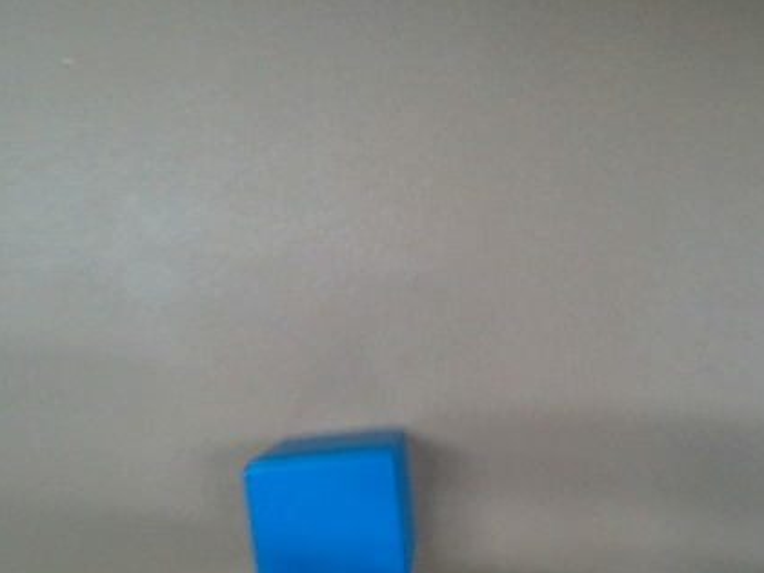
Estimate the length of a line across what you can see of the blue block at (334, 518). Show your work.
Physical size ≈ 5.1 cm
Endpoints: (251, 525), (409, 513)
Size in pixels = √((409 - 251)² + (525 - 513)²) = 158 px
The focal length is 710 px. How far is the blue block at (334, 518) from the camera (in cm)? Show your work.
Distance from the camera = focal length × physical size / size in pixels = 710 × 5.1 / 158 = 22.9 cm
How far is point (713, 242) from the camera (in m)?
0.259
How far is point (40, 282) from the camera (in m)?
0.275
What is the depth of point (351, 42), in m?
0.261
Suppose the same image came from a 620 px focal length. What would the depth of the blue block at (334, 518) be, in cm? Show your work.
Distance from the camera = focal length × physical size / size in pixels = 620 × 5.1 / 158 = 20.0 cm
